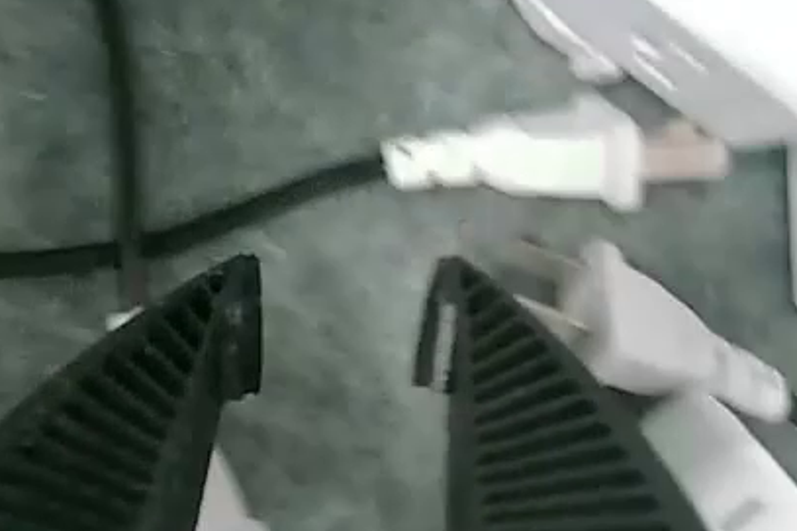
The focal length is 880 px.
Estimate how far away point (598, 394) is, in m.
0.099
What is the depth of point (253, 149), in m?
0.149
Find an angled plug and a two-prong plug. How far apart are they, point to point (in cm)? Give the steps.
Angled plug: pixel (631, 328), depth ≈ 13.8 cm
Two-prong plug: pixel (553, 155), depth ≈ 13.8 cm
Offset across the image ≈ 3.0 cm
Depth offset = 13.8 − 13.8 = 0.0 cm
Distance = √(offset across the image² + depth offset²) = √(3.0² + 0.0²) = 3.0 cm
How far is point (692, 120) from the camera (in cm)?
14.2
